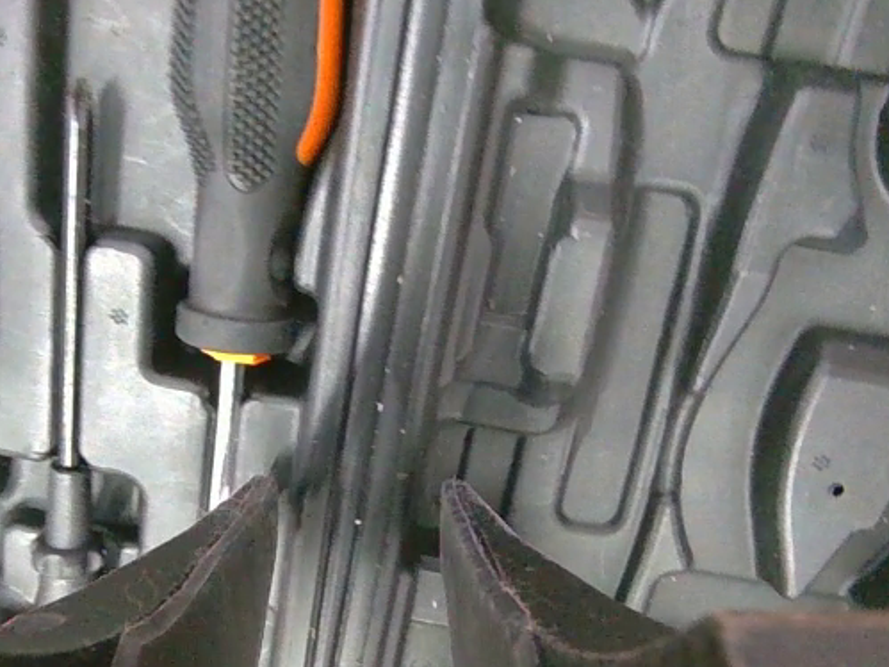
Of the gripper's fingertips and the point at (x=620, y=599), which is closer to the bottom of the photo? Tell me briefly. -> The point at (x=620, y=599) is nearer the bottom of the photo than the gripper's fingertips.
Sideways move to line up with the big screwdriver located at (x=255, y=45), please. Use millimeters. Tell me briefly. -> I'd say 17 mm to the left.
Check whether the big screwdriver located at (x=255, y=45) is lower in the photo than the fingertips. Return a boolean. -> False.
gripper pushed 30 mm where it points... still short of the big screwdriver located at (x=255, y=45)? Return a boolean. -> True
